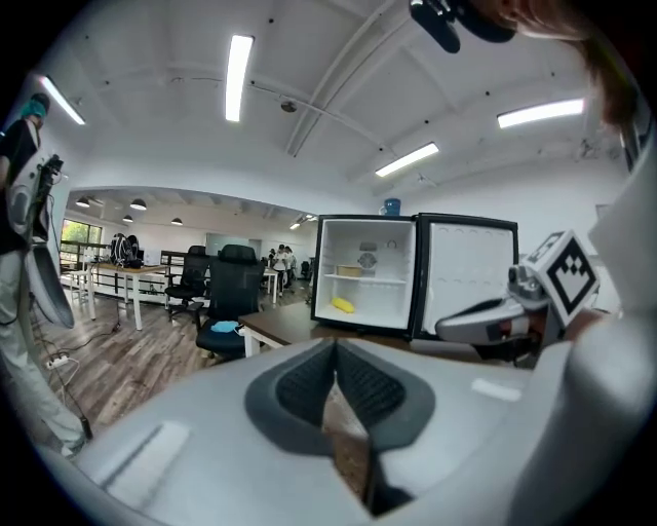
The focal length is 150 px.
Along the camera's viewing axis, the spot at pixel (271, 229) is 199.6 in out.
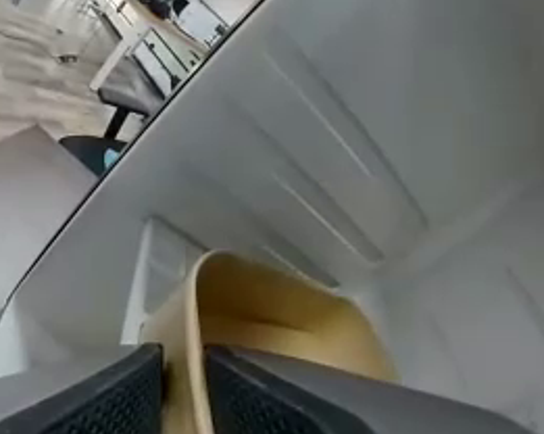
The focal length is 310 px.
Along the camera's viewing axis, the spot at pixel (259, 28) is 5.3 in out.
